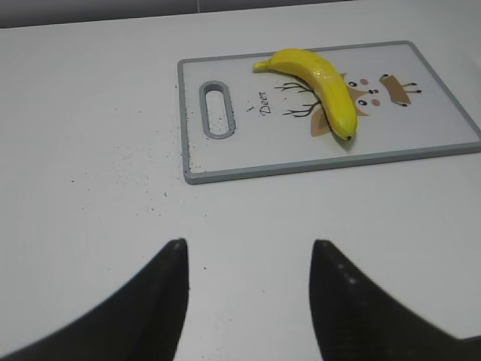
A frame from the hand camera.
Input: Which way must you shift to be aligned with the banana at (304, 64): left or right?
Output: right
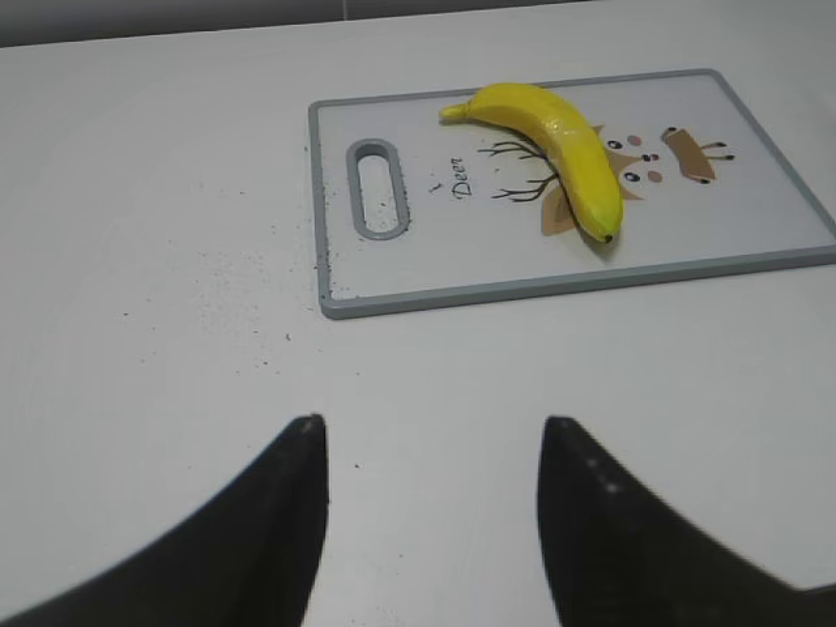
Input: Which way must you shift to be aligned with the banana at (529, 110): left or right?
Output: right
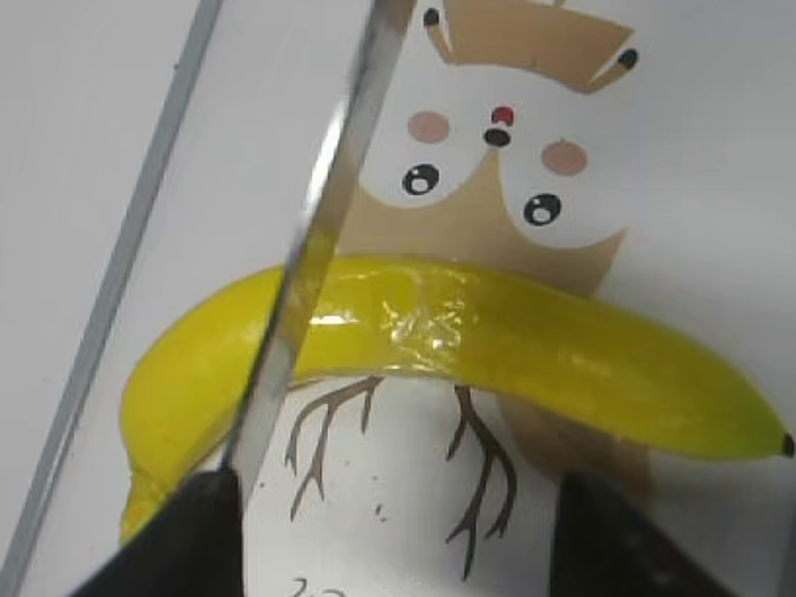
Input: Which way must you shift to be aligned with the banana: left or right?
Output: right
